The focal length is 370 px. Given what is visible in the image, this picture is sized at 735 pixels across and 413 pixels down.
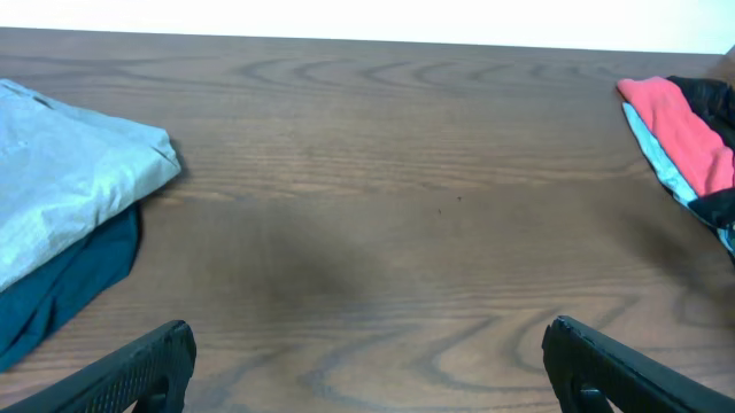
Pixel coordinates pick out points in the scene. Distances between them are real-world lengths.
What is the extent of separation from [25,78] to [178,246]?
0.365 metres

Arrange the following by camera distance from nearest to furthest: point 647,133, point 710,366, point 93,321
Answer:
point 93,321 → point 710,366 → point 647,133

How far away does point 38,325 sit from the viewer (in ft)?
1.069

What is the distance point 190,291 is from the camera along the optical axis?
380mm

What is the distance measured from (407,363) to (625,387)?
0.331 m

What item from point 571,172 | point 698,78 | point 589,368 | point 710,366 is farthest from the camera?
point 698,78

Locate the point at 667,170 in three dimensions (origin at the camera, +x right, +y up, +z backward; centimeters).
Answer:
(47.5, 5.9, -59.0)

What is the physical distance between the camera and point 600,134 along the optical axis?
626mm

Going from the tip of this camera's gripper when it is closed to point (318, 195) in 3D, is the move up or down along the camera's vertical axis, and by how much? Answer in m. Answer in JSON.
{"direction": "up", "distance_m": 0.048}

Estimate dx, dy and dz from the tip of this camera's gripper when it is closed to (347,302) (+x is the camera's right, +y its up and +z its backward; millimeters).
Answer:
(-24, -68, -303)

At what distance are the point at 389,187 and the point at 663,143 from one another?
0.492 meters

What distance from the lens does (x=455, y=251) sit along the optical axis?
1.490ft

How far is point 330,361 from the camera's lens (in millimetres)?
362

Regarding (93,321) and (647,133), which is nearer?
(93,321)

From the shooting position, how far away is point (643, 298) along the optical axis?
1.493 feet

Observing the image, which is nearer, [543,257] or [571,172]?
[543,257]

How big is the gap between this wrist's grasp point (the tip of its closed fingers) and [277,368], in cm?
29.6

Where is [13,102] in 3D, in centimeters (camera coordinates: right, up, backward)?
(-41.7, 12.2, -43.1)

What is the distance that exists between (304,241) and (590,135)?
509mm

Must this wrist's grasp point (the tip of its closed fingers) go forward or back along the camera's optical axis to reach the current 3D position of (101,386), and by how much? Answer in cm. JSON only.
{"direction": "back", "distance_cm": 3.0}

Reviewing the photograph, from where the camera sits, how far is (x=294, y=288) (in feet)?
1.307

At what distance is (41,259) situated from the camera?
329 millimetres

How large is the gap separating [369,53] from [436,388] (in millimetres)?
544

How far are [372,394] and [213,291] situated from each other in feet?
0.623

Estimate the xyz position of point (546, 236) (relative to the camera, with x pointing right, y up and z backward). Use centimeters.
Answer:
(23.0, -3.9, -48.7)

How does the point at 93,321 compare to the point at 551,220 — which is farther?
the point at 551,220

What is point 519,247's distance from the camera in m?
0.472
